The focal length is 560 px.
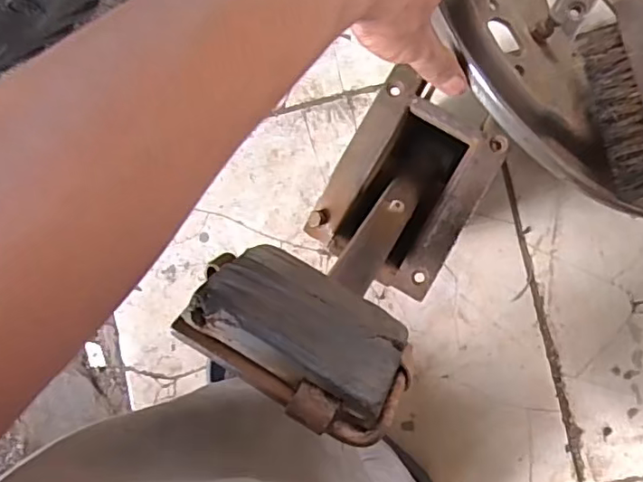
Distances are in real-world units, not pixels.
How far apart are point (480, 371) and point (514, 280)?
0.089m

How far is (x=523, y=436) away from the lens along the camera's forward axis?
1.692 feet

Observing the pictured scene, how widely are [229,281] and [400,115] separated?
0.230 meters

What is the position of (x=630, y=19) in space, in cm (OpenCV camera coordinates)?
(17.7, -12.7, 32.4)

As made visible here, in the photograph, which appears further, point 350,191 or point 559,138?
point 350,191

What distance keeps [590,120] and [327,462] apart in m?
0.265

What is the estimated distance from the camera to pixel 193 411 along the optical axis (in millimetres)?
261

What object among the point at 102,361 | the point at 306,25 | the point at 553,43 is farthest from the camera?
the point at 102,361

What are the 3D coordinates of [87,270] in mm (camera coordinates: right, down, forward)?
(-63, 8, 153)

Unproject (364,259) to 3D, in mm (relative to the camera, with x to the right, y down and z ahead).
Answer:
(26, 12, 344)

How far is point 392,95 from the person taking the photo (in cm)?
40.3

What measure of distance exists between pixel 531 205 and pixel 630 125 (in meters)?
0.194

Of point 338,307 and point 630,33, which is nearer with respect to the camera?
point 338,307

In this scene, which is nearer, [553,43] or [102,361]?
[553,43]

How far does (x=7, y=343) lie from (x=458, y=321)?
448mm

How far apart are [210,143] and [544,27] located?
26.9cm

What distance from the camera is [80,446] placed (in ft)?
0.652

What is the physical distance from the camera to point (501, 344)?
1.710 ft

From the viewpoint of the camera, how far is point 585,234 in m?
0.513

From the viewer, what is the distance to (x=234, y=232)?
55.2 cm

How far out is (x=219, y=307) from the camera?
0.209 metres

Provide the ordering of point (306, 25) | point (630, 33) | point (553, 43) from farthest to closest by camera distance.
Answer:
point (553, 43)
point (630, 33)
point (306, 25)

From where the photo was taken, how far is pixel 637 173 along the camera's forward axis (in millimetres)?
327
